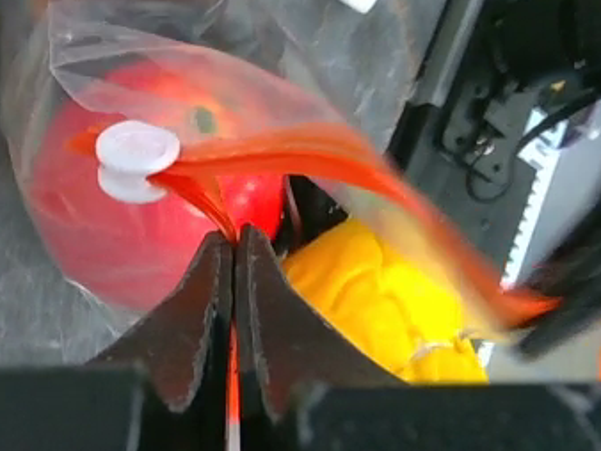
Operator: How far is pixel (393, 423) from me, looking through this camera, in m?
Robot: 0.034
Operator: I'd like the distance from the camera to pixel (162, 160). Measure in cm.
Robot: 13.1
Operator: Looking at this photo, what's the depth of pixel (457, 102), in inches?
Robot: 18.8
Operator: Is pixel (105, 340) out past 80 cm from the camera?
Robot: no
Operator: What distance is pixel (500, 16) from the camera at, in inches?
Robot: 19.1
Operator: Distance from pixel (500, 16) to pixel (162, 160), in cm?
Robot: 41.1
